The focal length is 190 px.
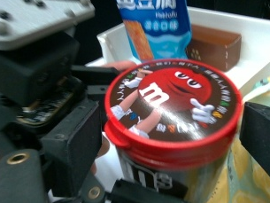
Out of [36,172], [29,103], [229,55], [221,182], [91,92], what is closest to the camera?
[36,172]

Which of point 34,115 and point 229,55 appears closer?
point 34,115

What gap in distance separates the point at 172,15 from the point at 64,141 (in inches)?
10.79

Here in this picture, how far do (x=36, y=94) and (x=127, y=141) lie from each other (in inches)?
1.74

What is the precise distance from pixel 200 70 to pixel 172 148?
58 millimetres

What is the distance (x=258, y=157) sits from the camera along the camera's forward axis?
9.4cm

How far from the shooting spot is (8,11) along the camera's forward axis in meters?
0.07

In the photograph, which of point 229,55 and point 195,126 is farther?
point 229,55

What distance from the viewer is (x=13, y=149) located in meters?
0.09

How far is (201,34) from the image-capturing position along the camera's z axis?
352 mm

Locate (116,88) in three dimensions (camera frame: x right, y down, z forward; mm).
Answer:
(-10, -7, 107)

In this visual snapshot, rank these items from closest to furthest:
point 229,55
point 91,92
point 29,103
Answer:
point 29,103 < point 91,92 < point 229,55

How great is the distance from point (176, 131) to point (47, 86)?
62 mm

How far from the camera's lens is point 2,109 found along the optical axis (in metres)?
0.10

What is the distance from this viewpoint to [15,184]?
0.06 meters

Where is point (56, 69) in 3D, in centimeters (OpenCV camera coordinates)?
(-3.4, -1.4, 8.9)

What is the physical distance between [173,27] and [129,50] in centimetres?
15.6

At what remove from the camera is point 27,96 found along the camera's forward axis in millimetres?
81

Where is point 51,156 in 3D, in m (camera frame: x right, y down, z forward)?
(-0.032, 0.021, 0.077)

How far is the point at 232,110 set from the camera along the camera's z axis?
0.09m

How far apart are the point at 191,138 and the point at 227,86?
4.3 cm

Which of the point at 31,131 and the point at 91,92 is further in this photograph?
the point at 91,92

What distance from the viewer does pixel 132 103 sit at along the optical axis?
0.313ft
